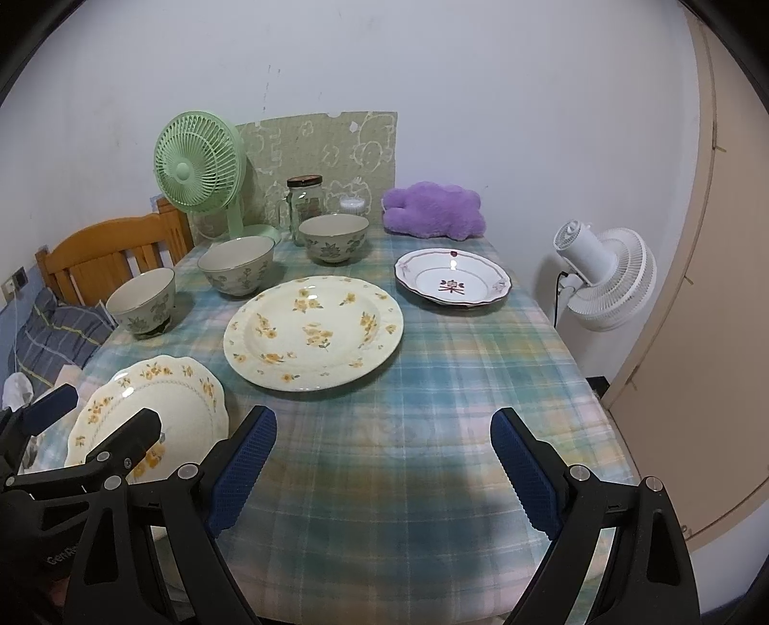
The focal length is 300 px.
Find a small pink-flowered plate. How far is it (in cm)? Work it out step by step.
Position in the image: (447, 276)
Edges: (394, 269), (511, 285)
Apparent span = sqrt((511 - 394)**2 + (285 - 269)**2) = 118 px
Physical span ~ 17.3 cm
Depth = focal length * physical span / apparent span = 300 * 17.3 / 118 = 44.0 cm
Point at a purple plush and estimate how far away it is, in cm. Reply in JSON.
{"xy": [426, 209], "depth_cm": 58.5}
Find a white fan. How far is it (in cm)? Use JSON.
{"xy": [613, 283], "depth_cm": 52.4}
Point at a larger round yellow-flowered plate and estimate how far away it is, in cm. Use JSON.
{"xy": [316, 332], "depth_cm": 35.2}
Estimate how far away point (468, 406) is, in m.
0.274
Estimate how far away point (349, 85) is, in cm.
47.9
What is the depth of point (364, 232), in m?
0.470
